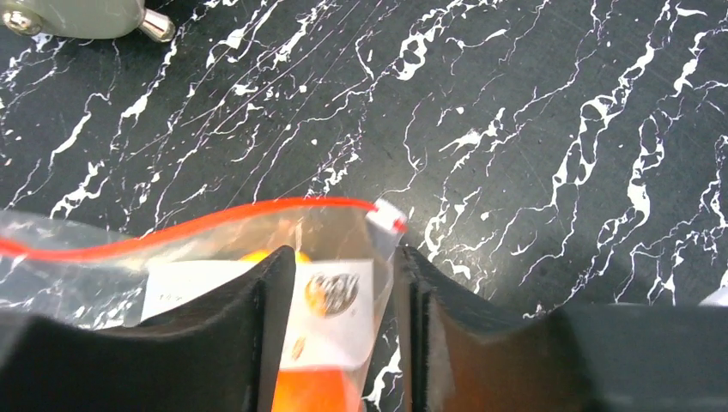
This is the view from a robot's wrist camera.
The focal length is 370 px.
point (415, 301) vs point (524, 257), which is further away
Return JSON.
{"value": "point (524, 257)"}
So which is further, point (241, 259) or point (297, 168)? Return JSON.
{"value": "point (297, 168)"}
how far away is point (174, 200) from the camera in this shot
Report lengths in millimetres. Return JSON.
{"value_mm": 327}
